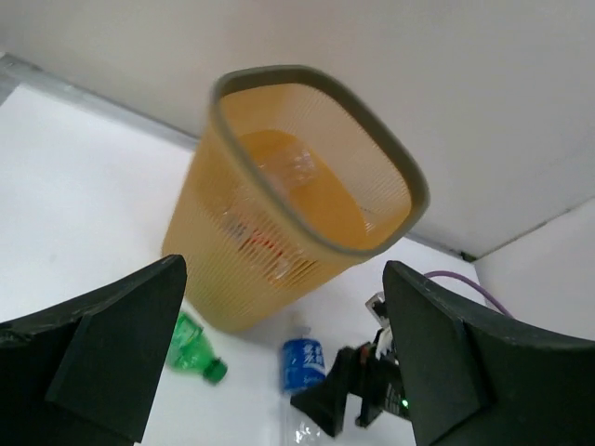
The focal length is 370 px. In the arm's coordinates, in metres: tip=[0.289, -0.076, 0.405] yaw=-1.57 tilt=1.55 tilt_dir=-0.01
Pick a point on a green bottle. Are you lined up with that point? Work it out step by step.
Green bottle: pixel (191, 353)
Where the gripper would land if lowered vertically: (108, 419)
Gap right in the picture ≈ 0.069 m
Gap up in the picture ≈ 0.077 m
Picture right, in the arm's axes = (cos(yaw), sin(yaw)) = (cos(-1.57), sin(-1.57)) = (0.001, -1.000)
Picture up, in the arm's axes = (-sin(yaw), cos(yaw)) = (1.000, 0.001)
Move = gap right × picture right + gap up × picture up = 0.069 × (0.001, -1.000) + 0.077 × (1.000, 0.001) = (0.077, -0.069) m
Target = tip + move = (0.289, -0.076) + (0.077, -0.069) = (0.366, -0.145) m
Length of the move = √(0.077² + (-0.069)²) = 0.103 m
Lined up (within 0.02 m)? 0.103 ≥ 0.02, so no
